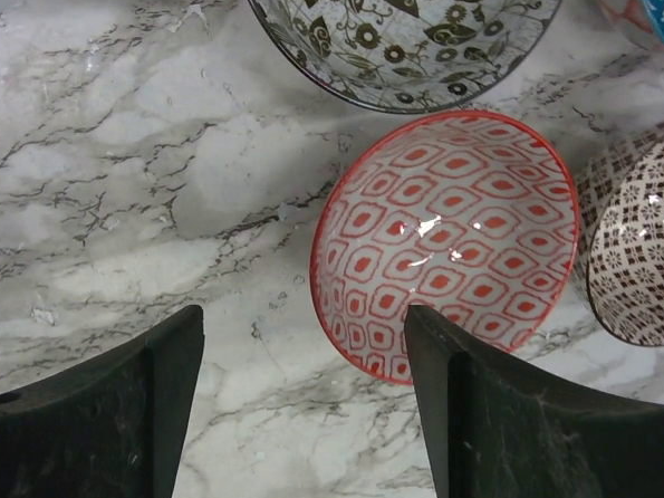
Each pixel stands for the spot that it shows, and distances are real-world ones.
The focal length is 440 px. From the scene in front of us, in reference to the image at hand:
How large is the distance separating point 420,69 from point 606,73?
0.121 m

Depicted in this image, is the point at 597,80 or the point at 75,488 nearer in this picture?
the point at 75,488

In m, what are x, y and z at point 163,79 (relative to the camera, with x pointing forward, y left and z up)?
(0.181, 0.070, 0.070)

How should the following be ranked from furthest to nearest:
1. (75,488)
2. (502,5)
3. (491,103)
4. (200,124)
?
(491,103), (200,124), (502,5), (75,488)

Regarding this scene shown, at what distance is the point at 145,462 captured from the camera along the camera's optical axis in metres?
0.095

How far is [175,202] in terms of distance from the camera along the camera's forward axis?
19.8 cm

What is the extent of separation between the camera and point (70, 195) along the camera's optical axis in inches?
7.34

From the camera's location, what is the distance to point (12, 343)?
20.0 cm

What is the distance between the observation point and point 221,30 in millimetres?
180

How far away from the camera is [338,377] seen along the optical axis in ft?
0.828

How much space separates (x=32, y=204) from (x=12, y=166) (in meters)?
0.017

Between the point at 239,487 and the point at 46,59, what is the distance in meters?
0.244

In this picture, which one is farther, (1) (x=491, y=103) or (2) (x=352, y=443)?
(2) (x=352, y=443)

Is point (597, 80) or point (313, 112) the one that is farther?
point (597, 80)

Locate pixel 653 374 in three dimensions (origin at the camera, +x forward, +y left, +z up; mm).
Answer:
(321, -236, -92)

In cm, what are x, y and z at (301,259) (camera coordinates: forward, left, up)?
(22.3, 1.5, -0.5)

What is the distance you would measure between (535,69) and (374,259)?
123 mm

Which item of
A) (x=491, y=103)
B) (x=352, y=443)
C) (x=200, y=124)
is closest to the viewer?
(x=200, y=124)

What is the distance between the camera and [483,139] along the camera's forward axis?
0.179 meters

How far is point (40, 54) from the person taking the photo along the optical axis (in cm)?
16.8

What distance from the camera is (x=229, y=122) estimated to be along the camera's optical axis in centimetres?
19.3

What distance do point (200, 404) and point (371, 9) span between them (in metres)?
0.210

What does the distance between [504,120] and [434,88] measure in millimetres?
28
